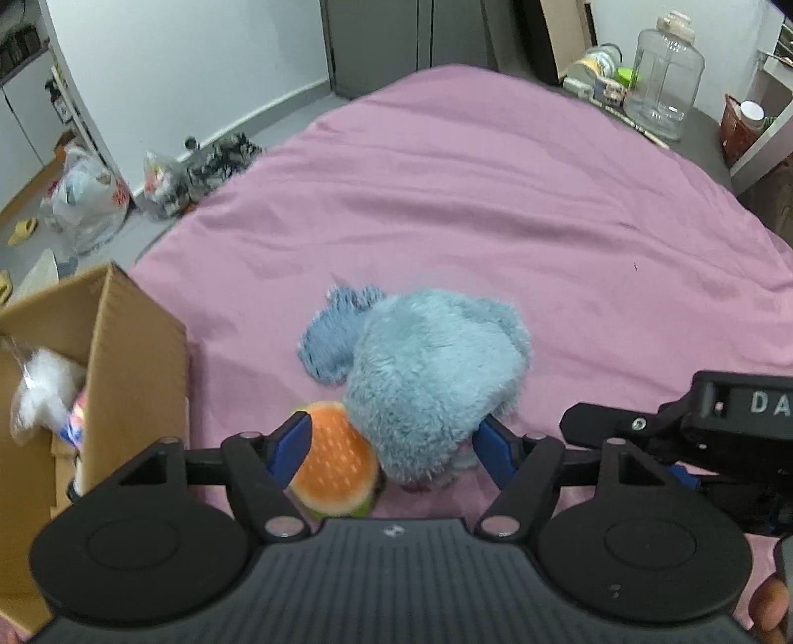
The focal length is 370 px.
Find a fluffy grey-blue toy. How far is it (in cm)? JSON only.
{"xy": [439, 360], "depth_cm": 14.3}
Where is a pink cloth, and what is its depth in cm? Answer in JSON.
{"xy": [475, 182], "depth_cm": 27.8}
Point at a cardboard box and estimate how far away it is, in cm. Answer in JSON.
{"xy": [133, 403], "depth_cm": 14.2}
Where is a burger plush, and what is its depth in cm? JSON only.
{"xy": [337, 481], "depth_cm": 16.0}
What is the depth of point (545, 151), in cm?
30.1
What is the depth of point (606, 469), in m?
0.074
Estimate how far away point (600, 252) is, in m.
0.242
